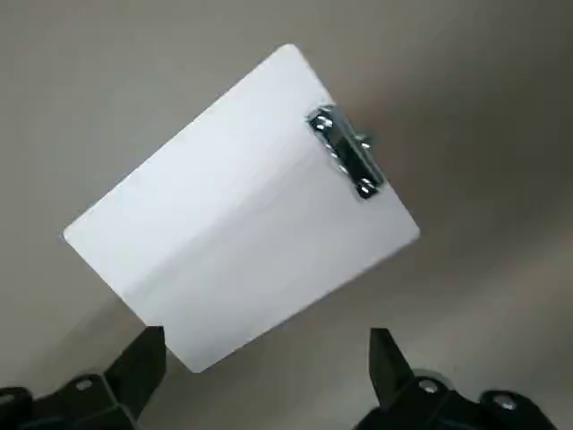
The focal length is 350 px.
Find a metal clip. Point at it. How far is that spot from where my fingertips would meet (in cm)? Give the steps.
Where the fingertips would meet: pixel (269, 332), depth ≈ 15.6 cm
Metal clip: pixel (349, 147), depth ≈ 33.0 cm
Ahead = object depth - fingertip depth = 33.0 - 15.6 = 17.4 cm
Right of the fingertips ≈ 6.7 cm
Down from the fingertips ≈ -12.0 cm
Total distance = √(ahead² + right² + down²) = √(17.4² + 6.7² + (-12.0)²) = 22.2 cm
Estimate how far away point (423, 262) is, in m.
0.361
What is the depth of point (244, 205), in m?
0.353
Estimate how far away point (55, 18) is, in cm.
30.9
